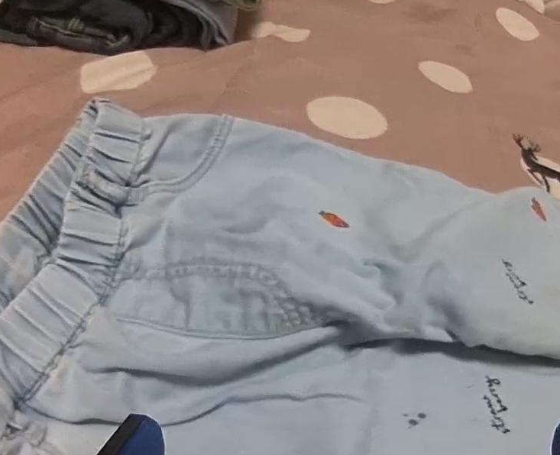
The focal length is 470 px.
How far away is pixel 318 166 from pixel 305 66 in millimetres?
177

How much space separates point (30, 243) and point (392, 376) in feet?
0.569

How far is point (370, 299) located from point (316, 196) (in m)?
0.091

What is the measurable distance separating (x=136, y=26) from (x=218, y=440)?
357 millimetres

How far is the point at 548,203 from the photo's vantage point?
318mm

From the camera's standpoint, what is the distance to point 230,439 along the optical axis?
0.167m

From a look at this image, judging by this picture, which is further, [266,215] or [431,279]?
[266,215]

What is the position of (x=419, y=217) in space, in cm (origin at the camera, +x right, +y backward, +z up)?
(8.0, -26.3, 0.6)

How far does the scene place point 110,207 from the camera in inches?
8.89

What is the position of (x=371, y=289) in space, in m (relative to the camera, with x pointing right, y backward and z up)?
(0.040, -0.202, -0.027)

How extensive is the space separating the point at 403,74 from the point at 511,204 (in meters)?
0.237

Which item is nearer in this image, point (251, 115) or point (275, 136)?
point (275, 136)

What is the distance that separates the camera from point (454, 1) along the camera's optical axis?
545mm

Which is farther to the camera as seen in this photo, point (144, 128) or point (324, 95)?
point (324, 95)

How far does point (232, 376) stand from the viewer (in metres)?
0.182

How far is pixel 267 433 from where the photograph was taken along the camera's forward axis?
170 millimetres

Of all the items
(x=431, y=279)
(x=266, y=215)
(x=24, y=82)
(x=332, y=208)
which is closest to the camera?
(x=431, y=279)

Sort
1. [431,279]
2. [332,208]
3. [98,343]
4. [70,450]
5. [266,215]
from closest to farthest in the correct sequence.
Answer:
1. [70,450]
2. [98,343]
3. [431,279]
4. [266,215]
5. [332,208]

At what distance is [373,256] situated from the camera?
0.217 m

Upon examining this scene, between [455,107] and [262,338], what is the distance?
350 millimetres

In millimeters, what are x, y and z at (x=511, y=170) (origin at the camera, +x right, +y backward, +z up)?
(197, -371, 53)

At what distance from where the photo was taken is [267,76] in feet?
1.316

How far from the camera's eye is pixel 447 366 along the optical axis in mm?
210
